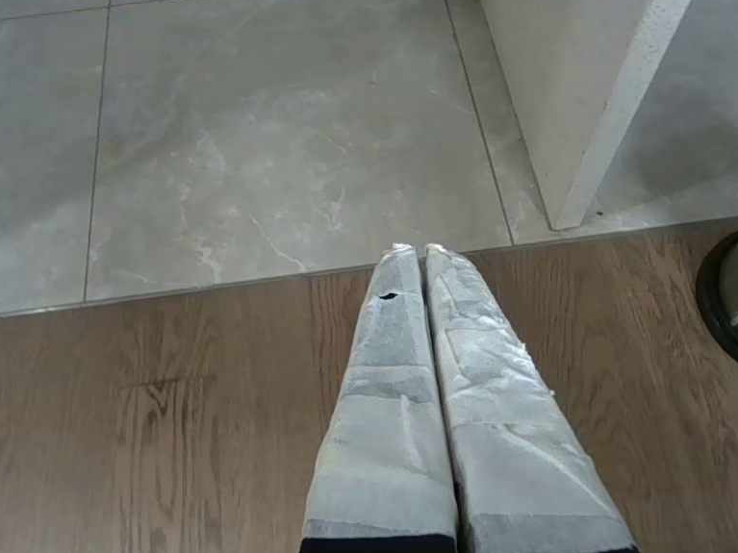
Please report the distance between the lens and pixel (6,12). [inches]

Its depth is about 45.4 in.

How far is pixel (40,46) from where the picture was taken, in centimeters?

Roughly 110.8 cm from the viewpoint.

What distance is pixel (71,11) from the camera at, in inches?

The camera is 45.3 in from pixel (71,11).

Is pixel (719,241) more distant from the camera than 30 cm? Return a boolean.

true

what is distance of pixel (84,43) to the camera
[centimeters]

About 110.9 cm.

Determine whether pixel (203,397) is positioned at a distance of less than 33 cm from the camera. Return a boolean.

false

